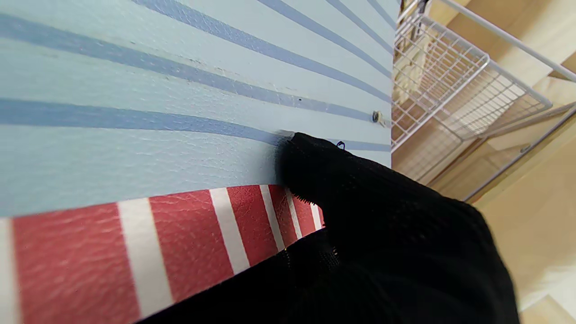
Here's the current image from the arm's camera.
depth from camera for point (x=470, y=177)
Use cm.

40.3 cm.

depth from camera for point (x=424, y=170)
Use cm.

43.6 cm.

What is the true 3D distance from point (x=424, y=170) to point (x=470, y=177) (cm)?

6.7 cm.

